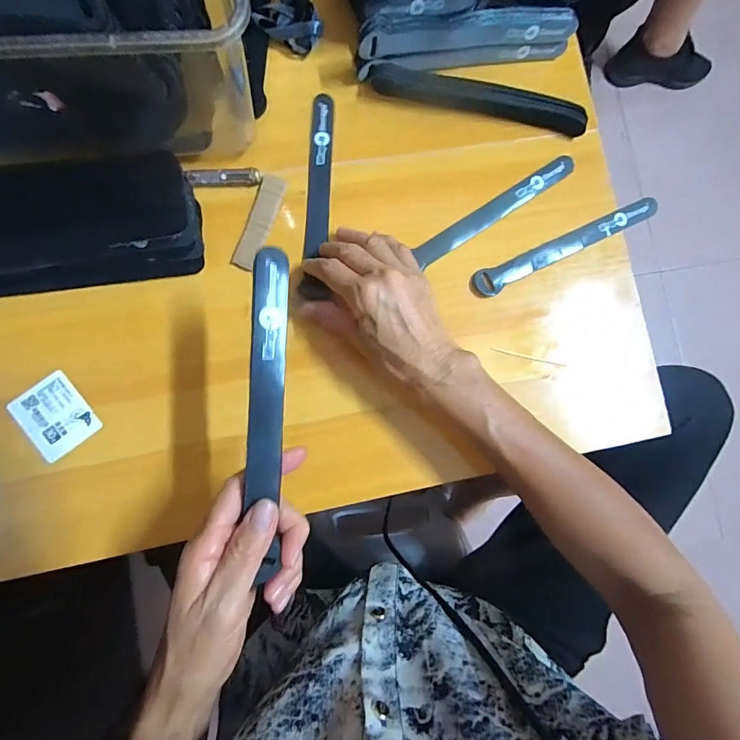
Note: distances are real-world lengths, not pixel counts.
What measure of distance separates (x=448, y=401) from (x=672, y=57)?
113.3 centimetres

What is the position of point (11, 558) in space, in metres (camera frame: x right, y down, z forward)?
(-0.273, 0.145, 0.337)

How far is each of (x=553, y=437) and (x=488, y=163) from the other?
265 mm

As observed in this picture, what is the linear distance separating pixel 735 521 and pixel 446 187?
65.97 inches

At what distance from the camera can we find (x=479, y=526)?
2.250 ft

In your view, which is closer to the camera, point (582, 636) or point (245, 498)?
point (245, 498)

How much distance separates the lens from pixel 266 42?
0.40m

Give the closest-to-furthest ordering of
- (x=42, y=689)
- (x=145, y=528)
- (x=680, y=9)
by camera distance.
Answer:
(x=145, y=528), (x=42, y=689), (x=680, y=9)

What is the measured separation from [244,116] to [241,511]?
0.33 m

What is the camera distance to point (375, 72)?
381 millimetres

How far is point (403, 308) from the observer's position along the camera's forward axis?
305 millimetres

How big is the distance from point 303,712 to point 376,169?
0.42 metres

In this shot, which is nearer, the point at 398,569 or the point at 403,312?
the point at 403,312

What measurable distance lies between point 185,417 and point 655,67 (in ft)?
4.13

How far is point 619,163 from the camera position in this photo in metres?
1.03

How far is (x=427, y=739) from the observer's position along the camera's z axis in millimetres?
240

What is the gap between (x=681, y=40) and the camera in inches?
34.61

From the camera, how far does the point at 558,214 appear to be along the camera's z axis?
1.303 feet

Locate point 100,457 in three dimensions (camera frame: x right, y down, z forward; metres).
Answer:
(-0.220, 0.072, 0.358)

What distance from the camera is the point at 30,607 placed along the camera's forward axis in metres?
0.53

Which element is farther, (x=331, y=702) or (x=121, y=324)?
(x=121, y=324)

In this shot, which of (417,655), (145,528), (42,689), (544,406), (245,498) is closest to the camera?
(245,498)

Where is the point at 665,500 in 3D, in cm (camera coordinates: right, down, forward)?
(31.6, 13.9, 43.8)
